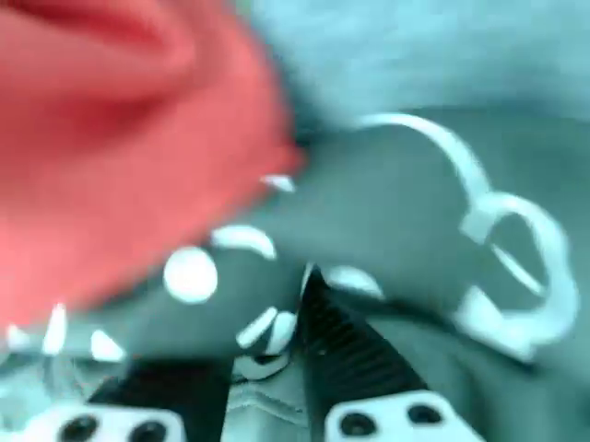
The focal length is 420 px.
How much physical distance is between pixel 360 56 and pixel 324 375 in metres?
0.080

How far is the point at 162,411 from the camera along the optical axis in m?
0.077

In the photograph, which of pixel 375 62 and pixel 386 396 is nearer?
pixel 386 396

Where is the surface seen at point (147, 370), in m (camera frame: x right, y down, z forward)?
(-0.029, 0.033, 0.089)

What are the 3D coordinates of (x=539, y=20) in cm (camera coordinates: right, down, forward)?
(6.2, -4.8, 10.2)

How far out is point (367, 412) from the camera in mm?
73

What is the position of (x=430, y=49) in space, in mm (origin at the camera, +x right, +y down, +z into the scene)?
(38, -43, 109)

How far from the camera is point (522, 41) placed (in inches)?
4.16

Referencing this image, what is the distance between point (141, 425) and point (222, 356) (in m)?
0.030

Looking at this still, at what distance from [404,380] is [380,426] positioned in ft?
0.051

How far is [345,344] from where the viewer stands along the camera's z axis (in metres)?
0.097

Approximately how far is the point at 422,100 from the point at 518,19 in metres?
0.029

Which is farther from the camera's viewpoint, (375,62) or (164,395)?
(375,62)

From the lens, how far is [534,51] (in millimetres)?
107

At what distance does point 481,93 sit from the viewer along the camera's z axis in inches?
4.52

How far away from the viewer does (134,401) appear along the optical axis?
0.078m

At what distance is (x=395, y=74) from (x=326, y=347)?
0.242ft

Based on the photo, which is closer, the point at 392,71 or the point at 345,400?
the point at 345,400

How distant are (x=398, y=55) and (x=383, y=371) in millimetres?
79

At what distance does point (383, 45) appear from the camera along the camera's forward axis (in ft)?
0.359

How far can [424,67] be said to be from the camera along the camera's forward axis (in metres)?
0.112
